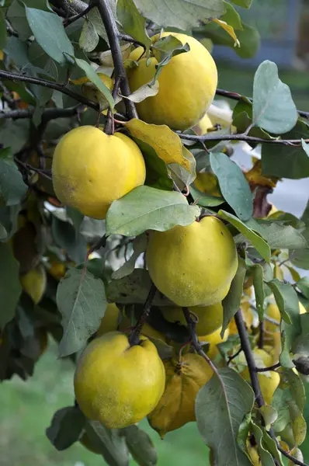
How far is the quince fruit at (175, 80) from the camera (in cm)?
105.7
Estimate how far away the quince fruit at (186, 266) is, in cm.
101.8
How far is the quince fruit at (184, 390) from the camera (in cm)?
117.3
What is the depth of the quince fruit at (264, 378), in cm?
121.2
